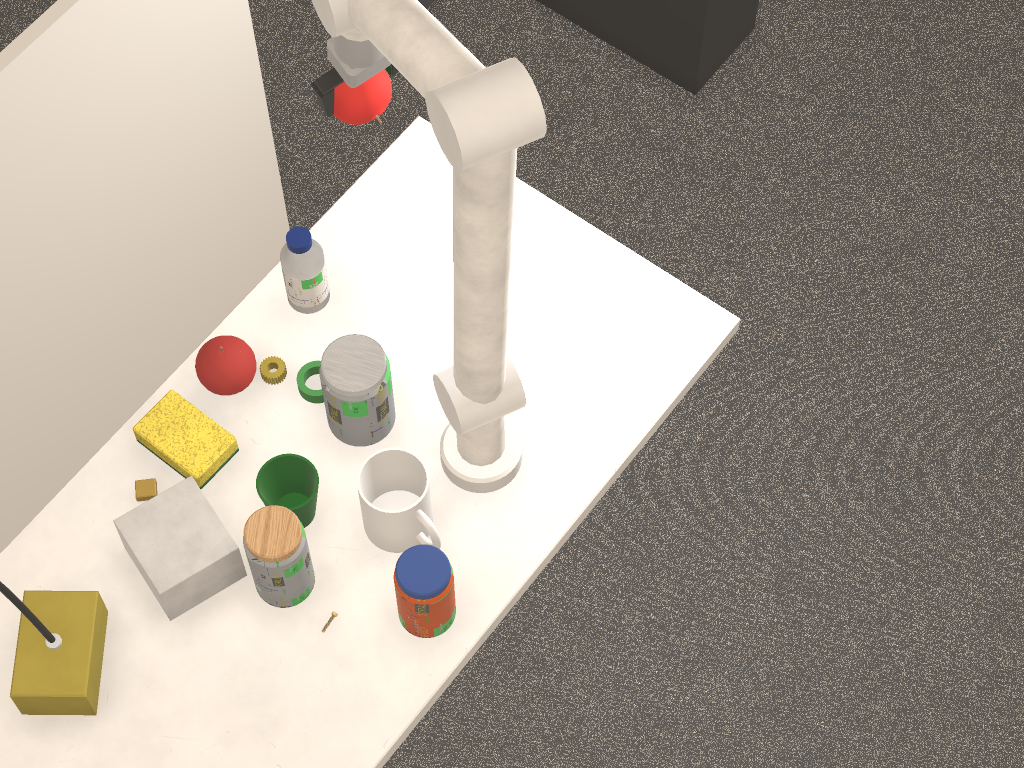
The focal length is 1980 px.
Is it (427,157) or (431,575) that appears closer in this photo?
(431,575)

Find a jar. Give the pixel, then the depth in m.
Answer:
(357, 390), 2.226 m

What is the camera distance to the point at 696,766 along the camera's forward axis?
10.065 feet

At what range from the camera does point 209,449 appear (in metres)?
2.309

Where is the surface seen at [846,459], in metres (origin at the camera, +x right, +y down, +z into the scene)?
(0.559, 0.126, 3.317)

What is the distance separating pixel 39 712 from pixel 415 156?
0.845 meters

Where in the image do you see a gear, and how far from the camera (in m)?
(270, 365), 2.388 m

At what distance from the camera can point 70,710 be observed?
217.5 centimetres

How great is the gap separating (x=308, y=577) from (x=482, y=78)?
753 mm

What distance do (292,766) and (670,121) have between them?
1.811m

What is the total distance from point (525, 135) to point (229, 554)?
2.395 ft

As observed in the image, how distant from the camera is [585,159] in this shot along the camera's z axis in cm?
360.4

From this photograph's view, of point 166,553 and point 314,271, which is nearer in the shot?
point 166,553

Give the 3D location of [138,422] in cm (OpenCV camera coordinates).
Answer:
(-43.8, 4.5, 232.7)

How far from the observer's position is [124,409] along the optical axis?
119.57 inches

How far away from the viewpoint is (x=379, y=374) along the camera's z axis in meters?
2.234

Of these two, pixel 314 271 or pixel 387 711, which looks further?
pixel 314 271

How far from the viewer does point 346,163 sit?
3599 mm

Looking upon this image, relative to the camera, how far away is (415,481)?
7.477 feet
